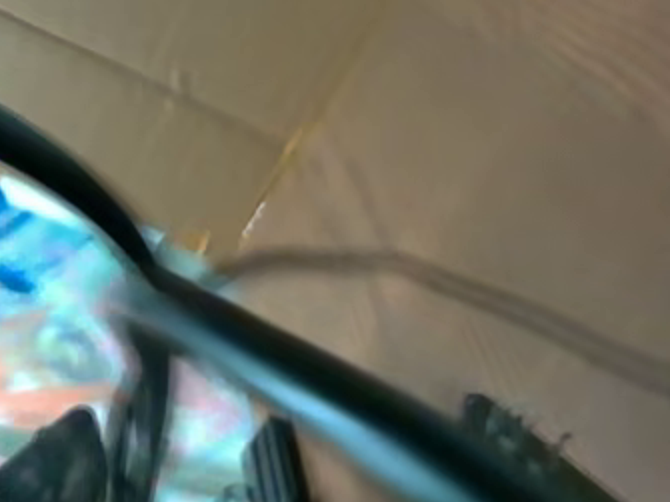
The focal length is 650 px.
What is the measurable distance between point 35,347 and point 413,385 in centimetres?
73.6

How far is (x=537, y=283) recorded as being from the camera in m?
0.43

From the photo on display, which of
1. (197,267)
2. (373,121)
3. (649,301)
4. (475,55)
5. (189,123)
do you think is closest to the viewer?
(649,301)

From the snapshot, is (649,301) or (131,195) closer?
(649,301)

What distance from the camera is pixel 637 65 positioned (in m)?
0.42

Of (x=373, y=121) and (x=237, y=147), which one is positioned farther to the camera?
(x=237, y=147)

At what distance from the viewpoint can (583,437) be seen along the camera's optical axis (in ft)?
1.20

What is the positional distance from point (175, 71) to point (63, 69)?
5.46 inches

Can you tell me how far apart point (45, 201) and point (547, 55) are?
67.1cm

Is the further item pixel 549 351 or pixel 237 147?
pixel 237 147

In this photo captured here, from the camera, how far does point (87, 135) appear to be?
0.82 meters

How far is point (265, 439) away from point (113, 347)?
1.703ft

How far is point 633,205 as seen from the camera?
391 millimetres

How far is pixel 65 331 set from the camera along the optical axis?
0.99 m

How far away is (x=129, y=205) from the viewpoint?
0.89 m

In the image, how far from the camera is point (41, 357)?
39.82 inches

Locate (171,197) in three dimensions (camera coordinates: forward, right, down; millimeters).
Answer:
(896, -233, -76)

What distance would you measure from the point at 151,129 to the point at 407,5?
35.8 centimetres

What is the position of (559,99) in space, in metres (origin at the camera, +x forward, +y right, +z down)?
(0.472, 0.156, -0.108)

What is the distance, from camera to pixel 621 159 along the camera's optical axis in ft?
1.34

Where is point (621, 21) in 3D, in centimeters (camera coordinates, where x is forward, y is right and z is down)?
(44.9, 19.0, -15.4)

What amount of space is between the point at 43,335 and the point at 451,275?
740mm

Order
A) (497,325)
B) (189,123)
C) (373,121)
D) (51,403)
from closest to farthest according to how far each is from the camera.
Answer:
(497,325) → (373,121) → (189,123) → (51,403)
